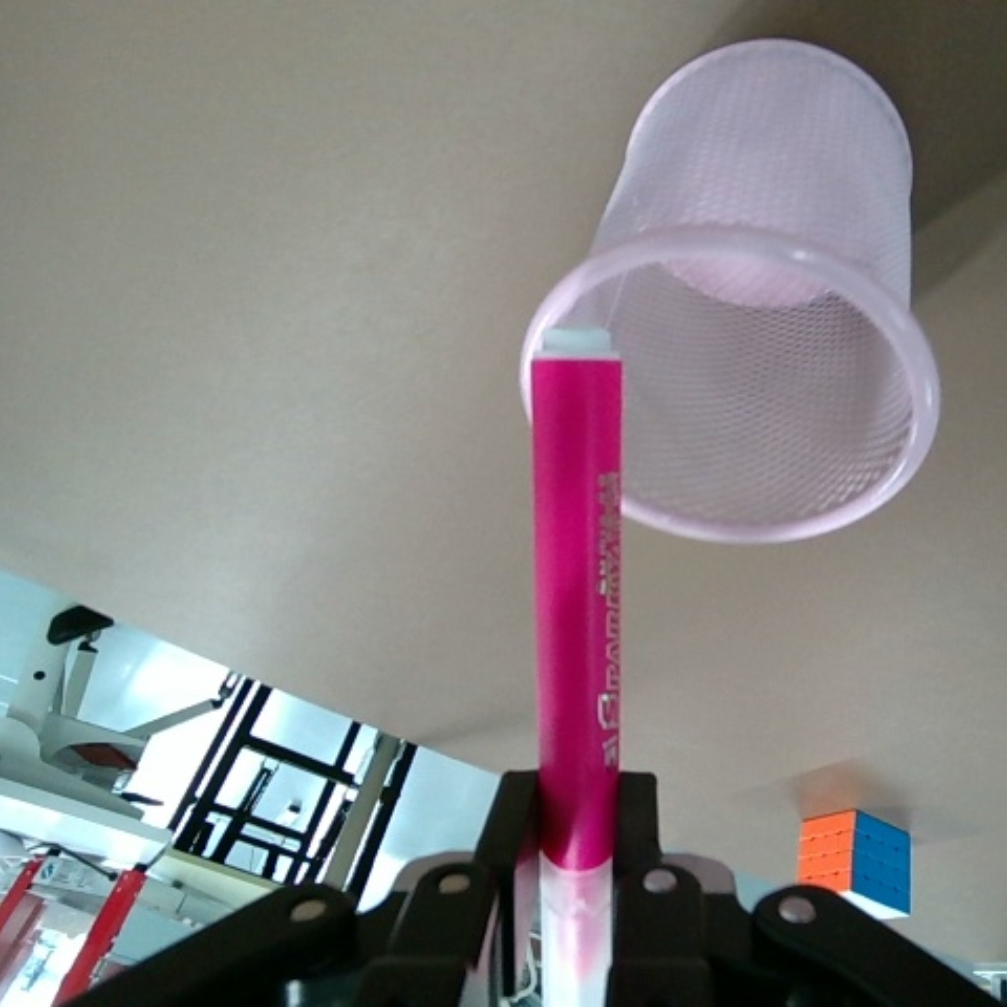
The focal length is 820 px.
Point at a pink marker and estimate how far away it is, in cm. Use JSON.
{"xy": [575, 368], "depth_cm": 12.4}
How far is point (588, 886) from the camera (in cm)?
14.5
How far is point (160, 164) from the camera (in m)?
0.271
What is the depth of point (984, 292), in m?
0.251
